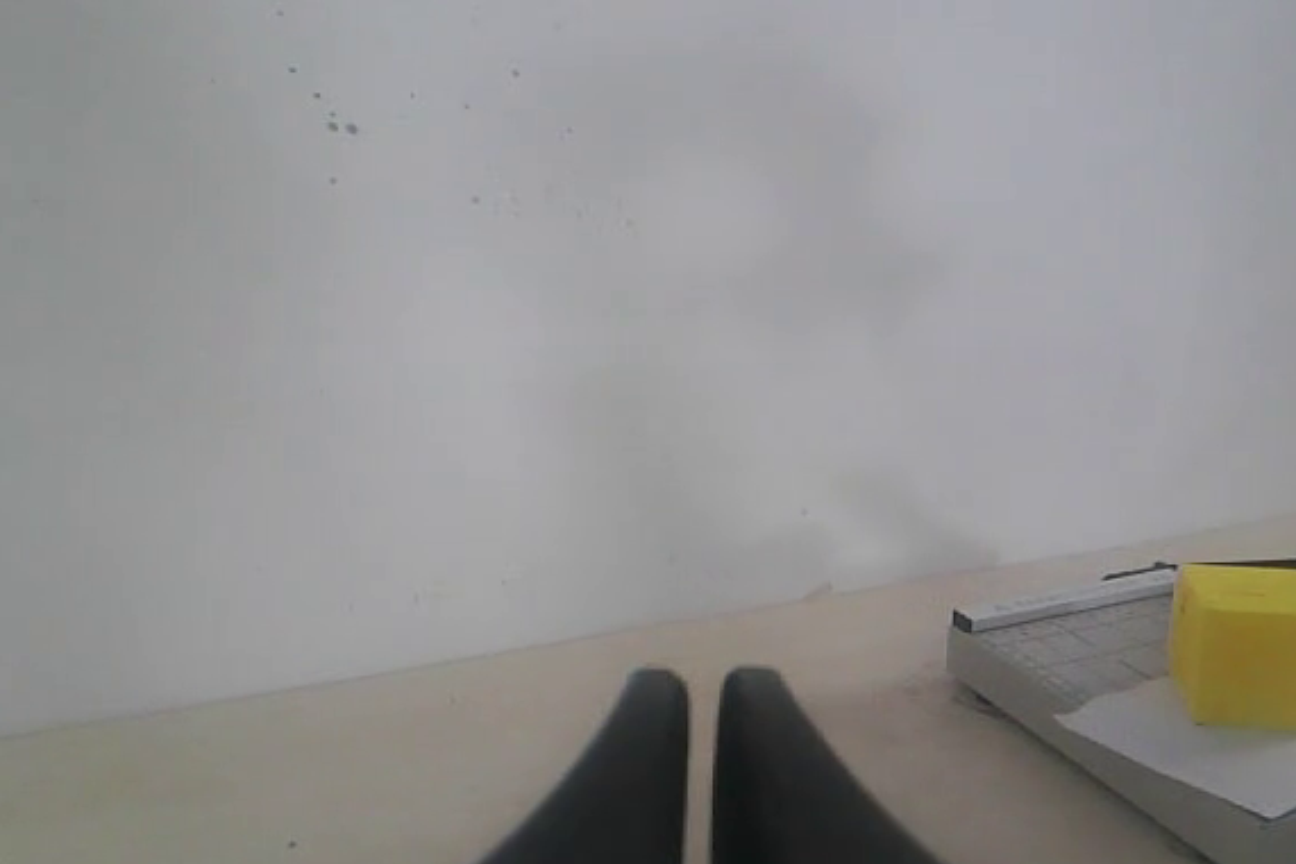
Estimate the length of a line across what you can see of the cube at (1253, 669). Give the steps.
Physical size ~ 8.2 cm
Edges: (1249, 727), (1262, 567)
Apparent size = sqrt((1262 - 1249)**2 + (727 - 567)**2) = 161 px
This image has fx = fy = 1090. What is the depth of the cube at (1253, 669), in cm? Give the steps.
Depth = focal length * physical size / apparent size = 1090 * 8.2 / 161 = 55.5 cm
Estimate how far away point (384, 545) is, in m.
0.662
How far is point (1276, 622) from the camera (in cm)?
51.3
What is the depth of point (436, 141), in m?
0.606
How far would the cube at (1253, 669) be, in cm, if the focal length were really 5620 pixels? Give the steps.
Depth = focal length * physical size / apparent size = 5620 * 8.2 / 161 = 286.2 cm
